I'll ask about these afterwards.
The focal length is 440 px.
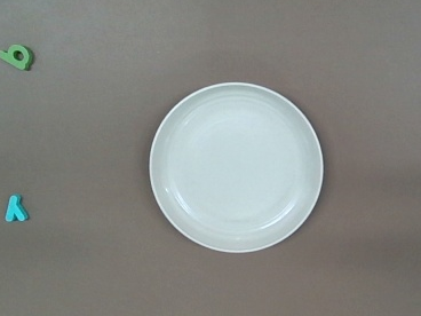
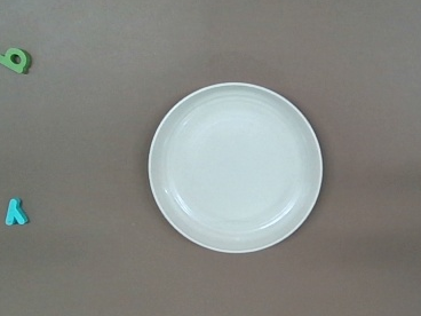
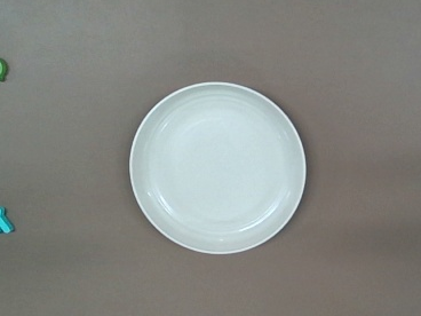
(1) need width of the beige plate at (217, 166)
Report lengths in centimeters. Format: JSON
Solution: {"answer_cm": 20.0}
